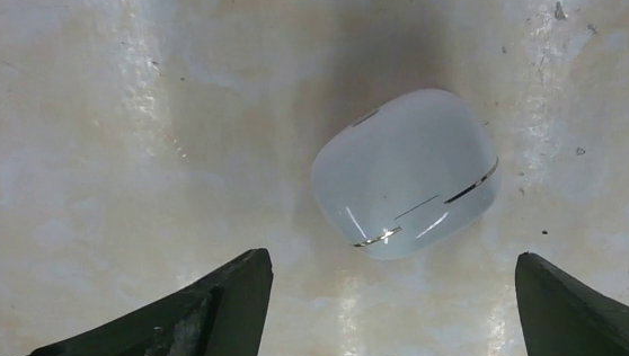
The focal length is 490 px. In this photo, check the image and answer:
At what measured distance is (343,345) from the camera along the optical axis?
201 millimetres

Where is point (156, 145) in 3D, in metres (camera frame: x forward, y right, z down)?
(0.165, -0.050, -0.010)

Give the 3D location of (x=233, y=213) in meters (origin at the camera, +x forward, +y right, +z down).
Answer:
(0.174, -0.027, 0.012)

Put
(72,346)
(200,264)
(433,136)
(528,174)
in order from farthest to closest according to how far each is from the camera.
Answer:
(200,264) > (528,174) > (433,136) > (72,346)

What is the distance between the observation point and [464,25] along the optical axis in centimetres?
13.6

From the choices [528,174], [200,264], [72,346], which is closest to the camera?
[72,346]

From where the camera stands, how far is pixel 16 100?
16.2 centimetres

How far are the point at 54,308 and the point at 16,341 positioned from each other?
2.8cm

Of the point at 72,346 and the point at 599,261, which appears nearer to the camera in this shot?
the point at 72,346

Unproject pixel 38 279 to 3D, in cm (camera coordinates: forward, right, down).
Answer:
(19.7, -10.2, 3.8)

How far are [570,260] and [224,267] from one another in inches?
5.02

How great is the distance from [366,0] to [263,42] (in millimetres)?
32

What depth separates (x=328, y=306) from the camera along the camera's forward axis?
0.628ft

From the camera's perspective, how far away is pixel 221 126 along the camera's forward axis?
0.16 metres

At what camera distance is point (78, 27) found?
0.489ft

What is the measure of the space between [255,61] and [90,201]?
78 mm

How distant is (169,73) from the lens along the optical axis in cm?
15.3

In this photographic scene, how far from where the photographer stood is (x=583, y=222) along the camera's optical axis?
0.16m

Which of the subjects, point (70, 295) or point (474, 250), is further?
point (70, 295)

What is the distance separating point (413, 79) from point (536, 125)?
43 millimetres

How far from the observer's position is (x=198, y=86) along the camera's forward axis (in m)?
0.15

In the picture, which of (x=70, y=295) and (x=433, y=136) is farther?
(x=70, y=295)

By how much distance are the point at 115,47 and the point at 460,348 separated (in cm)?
16.7
